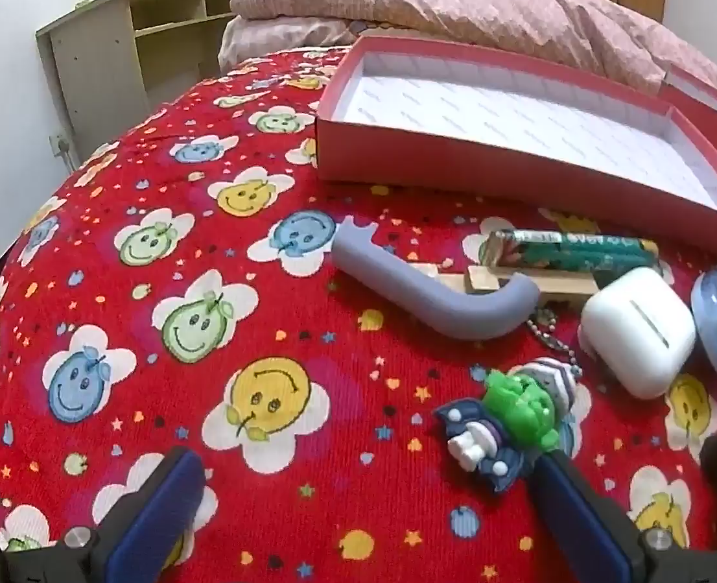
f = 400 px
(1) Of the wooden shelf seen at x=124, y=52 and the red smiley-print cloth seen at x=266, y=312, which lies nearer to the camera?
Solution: The red smiley-print cloth
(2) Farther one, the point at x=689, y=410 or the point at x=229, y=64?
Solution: The point at x=229, y=64
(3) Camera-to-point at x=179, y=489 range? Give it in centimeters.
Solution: Roughly 8.6cm
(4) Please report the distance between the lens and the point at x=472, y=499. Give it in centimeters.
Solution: Roughly 9.7cm
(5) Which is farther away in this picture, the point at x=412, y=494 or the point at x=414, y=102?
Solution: The point at x=414, y=102
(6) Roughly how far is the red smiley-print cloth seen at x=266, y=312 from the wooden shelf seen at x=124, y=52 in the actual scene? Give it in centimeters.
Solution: Roughly 131.8cm
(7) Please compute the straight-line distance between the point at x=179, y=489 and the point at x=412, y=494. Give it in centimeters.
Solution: Roughly 6.4cm
